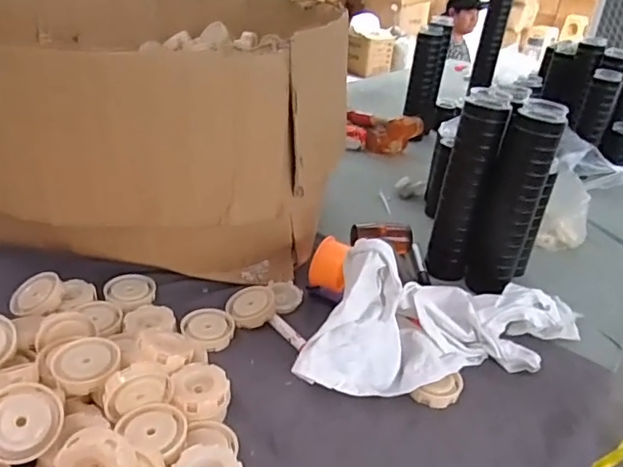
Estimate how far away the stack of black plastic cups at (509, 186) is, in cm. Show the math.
Edges: (545, 101), (479, 293)
Real size ~ 31.2 cm
Apparent size = sqrt((545 - 479)**2 + (293 - 101)**2) = 203 px
Focal length ~ 540 px
Depth = focal length * real size / apparent size = 540 * 31.2 / 203 = 83.0 cm
